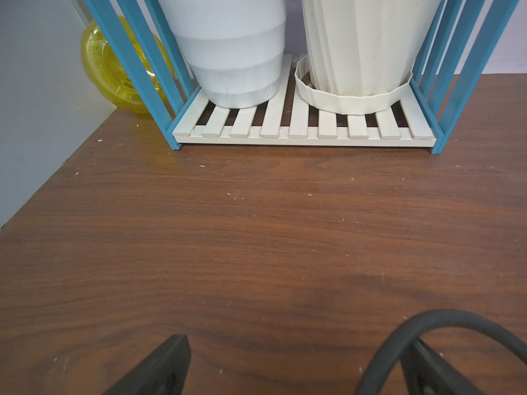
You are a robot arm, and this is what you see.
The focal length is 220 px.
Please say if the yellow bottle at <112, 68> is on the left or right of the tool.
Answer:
left
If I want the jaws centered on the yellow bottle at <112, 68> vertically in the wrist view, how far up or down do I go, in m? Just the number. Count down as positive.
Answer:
-0.113
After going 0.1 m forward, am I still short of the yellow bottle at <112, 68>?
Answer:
yes
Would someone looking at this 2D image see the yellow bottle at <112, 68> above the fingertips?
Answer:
yes
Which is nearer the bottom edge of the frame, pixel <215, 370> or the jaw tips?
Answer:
pixel <215, 370>
